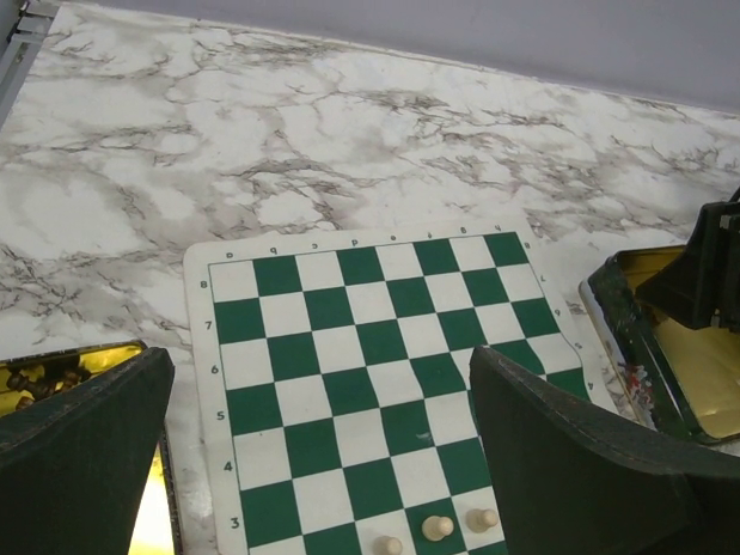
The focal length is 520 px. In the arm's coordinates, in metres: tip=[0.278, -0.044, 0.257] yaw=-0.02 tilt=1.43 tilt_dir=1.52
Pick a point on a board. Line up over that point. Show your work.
Board: at (341, 317)
Spot straight below the gripper: (269, 504)
Offset right in the picture ≈ 0.050 m
Offset up in the picture ≈ 0.146 m
Picture right, in the arm's axes = (cos(yaw), sin(yaw)) = (cos(-0.02), sin(-0.02)) = (1.000, -0.020)
Picture up, in the arm's axes = (-sin(yaw), cos(yaw)) = (0.020, 1.000)
Move = offset right × picture right + offset up × picture up = 0.050 × (1.000, -0.020) + 0.146 × (0.020, 1.000) = (0.053, 0.145) m
New position = tip + move = (0.278, -0.044) + (0.053, 0.145) = (0.331, 0.101) m
Length of the move = √(0.053² + 0.145²) = 0.154 m
Lined up before the move (within 0.02 m)? 0.154 ≥ 0.02, so no
